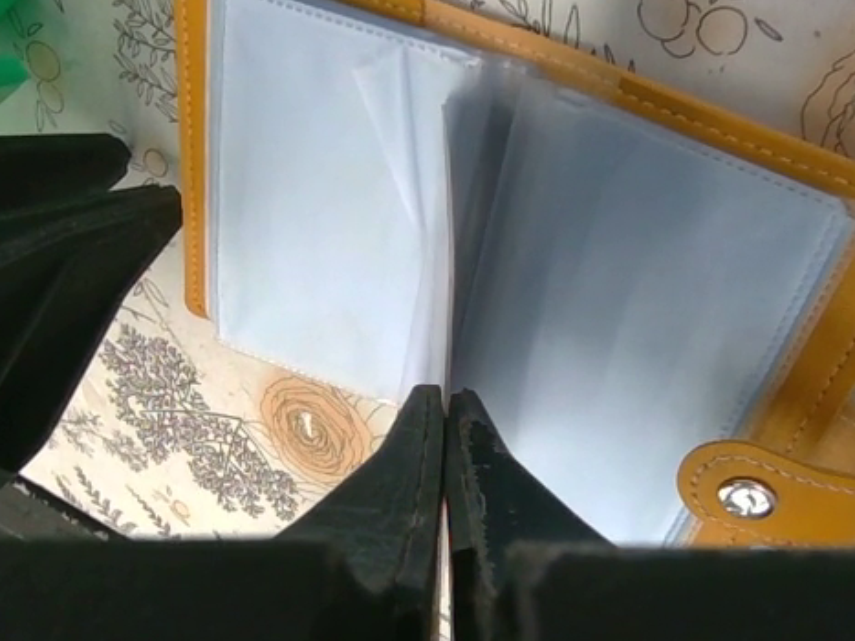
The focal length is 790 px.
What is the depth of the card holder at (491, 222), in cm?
17.3
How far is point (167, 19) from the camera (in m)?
0.19
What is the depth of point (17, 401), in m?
0.19
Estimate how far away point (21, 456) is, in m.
0.19
